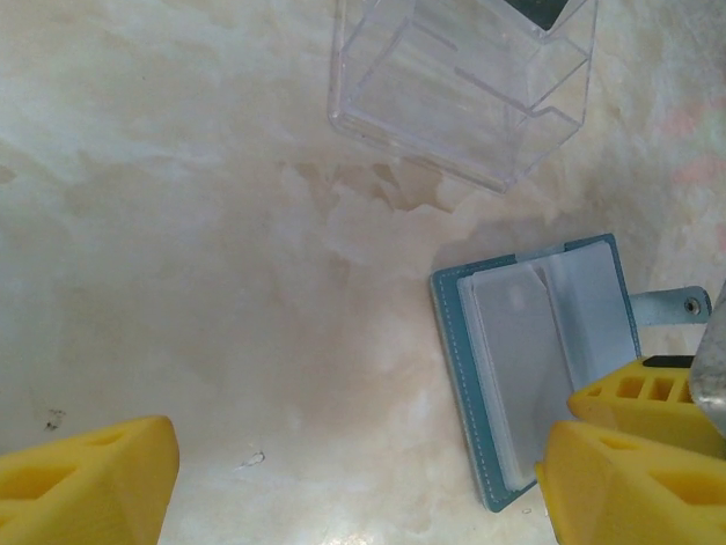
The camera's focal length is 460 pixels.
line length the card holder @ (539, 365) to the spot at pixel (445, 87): 141 mm
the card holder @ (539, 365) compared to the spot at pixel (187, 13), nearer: the spot at pixel (187, 13)
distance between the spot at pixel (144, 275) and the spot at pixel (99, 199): 25 mm
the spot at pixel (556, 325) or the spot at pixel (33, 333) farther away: the spot at pixel (556, 325)
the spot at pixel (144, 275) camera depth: 133 mm
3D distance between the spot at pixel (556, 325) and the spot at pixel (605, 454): 164 mm
